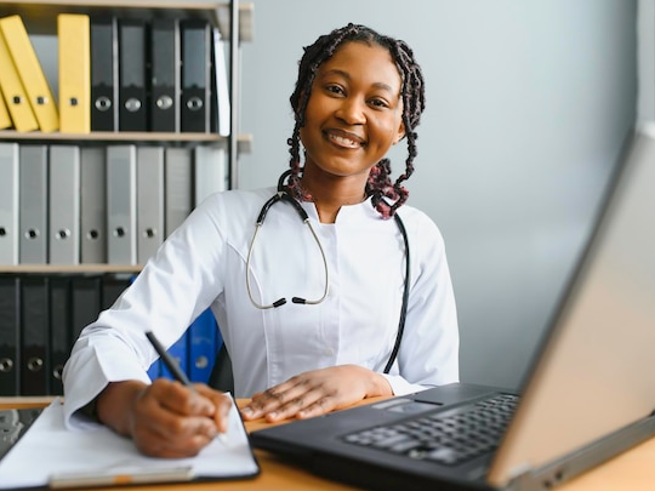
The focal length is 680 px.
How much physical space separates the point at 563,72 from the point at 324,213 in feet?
5.16

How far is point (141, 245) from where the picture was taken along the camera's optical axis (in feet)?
6.59

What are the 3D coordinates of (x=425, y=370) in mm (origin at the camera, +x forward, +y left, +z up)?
(1295, -186, -238)

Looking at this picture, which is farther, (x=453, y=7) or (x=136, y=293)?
(x=453, y=7)

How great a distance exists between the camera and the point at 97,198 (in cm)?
200

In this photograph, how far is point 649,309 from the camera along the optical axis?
0.54 metres

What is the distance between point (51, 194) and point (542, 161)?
173 centimetres

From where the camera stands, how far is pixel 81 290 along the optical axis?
1975mm

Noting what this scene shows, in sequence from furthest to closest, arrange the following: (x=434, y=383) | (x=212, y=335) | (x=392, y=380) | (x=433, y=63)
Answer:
(x=433, y=63) → (x=212, y=335) → (x=434, y=383) → (x=392, y=380)

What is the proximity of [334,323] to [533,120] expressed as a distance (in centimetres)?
160

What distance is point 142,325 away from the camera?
106 cm

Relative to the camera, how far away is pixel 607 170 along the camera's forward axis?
2600 mm

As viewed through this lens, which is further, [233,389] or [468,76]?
[468,76]

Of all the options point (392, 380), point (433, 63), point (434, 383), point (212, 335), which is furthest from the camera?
point (433, 63)

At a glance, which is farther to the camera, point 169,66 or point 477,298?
point 477,298

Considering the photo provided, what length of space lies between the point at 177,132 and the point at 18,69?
0.49 metres

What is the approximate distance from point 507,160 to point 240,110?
3.32ft

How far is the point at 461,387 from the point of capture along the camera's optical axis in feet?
2.95

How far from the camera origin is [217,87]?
206 centimetres

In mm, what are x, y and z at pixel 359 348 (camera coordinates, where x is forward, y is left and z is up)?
(1321, -63, -200)

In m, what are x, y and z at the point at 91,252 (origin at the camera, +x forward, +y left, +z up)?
(2.00, 0.69, -0.02)

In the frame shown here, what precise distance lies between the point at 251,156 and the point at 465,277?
0.91 meters

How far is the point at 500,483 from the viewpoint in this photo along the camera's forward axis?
0.45 m
